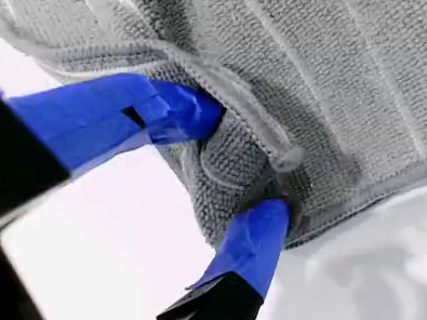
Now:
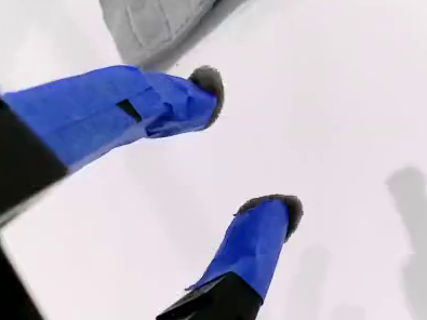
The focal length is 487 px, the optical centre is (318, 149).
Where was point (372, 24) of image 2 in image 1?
out of view
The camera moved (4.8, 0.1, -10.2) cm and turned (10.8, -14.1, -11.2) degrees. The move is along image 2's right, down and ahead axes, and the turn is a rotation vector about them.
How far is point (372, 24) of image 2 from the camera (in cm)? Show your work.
Same point in image 1: out of view, so can't triangulate
Depth ≈ 24.7 cm
